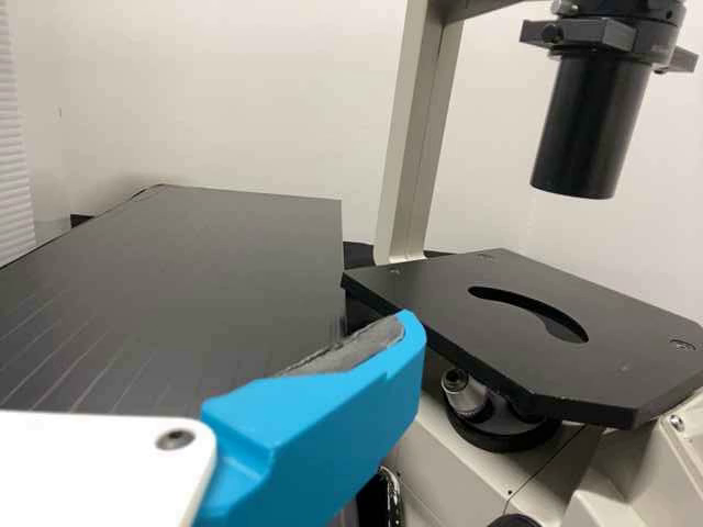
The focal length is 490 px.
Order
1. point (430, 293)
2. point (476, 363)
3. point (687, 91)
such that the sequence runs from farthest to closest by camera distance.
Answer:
point (687, 91) > point (430, 293) > point (476, 363)

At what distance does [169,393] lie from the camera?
0.274 m

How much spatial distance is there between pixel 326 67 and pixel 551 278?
752 millimetres

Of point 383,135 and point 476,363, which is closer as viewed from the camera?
point 476,363

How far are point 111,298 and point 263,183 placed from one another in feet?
2.344

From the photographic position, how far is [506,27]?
0.949m

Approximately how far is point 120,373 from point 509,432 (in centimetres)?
23.1

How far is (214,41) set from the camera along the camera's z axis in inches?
38.25

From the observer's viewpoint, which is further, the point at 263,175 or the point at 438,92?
the point at 263,175

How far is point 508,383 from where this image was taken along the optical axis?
232 mm

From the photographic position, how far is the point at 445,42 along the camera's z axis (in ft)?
1.199

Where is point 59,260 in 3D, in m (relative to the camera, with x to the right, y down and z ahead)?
(-0.254, -0.002, 0.435)

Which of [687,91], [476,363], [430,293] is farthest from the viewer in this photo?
[687,91]

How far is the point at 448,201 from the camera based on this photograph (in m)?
1.062

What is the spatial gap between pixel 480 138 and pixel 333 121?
30.4cm

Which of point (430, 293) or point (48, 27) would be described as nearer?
point (430, 293)

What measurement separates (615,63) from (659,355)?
0.155 meters

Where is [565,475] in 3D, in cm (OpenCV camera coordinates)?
(12.5, 12.5, 29.1)

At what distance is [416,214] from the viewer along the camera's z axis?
1.369 feet

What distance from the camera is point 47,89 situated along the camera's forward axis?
100.6cm

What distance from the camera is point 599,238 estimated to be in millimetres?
1024

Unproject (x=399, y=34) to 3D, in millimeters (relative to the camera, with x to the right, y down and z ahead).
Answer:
(93, -440, 958)

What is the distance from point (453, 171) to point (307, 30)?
40.3 cm
